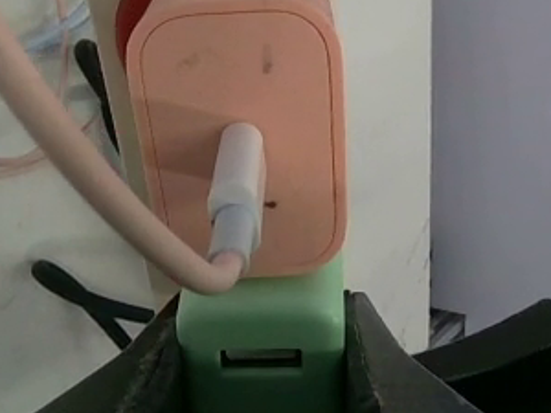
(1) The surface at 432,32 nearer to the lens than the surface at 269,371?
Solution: No.
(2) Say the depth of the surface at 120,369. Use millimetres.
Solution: 102
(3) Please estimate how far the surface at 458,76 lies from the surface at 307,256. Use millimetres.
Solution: 552
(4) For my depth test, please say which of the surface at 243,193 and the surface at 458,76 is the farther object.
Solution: surface at 458,76
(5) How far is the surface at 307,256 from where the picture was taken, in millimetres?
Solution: 109
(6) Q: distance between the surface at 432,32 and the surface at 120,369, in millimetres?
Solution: 574
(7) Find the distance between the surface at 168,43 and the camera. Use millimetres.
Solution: 92
